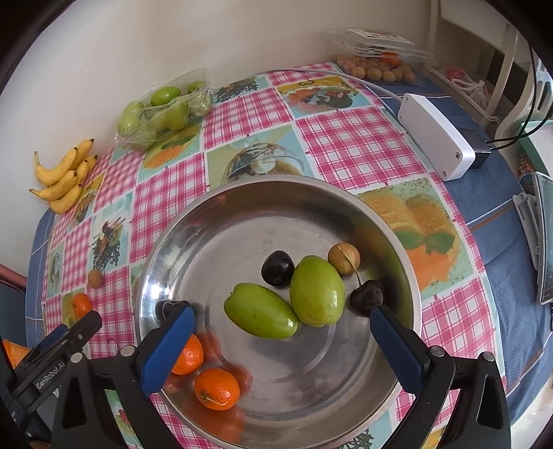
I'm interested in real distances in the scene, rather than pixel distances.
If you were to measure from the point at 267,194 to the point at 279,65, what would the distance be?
331mm

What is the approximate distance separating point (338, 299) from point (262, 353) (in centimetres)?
8.1

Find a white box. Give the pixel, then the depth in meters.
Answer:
(436, 136), 0.167 meters

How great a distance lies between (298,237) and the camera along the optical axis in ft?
0.620

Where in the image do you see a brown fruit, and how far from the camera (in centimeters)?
(344, 258), 15.2 centimeters

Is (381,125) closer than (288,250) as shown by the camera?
No

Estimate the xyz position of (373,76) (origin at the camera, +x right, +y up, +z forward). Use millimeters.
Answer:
(161, 288, 254)

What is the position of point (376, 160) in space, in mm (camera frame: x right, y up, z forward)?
(106, 92, 205)

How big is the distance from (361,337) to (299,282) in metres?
0.071

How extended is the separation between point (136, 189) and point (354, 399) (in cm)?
36.8

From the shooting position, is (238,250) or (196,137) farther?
(196,137)

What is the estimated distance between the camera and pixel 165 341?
2.92 inches

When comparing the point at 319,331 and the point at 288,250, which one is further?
the point at 288,250

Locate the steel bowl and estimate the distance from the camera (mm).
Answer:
(242, 235), 198 mm

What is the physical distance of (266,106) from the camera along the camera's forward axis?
0.266 m

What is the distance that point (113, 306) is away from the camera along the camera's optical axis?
0.665 feet

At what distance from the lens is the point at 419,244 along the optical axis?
166 millimetres

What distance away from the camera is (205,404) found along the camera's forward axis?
12.5 cm

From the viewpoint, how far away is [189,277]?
0.636 feet

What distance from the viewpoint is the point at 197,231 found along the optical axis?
194 mm

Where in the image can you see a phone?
(546,238)
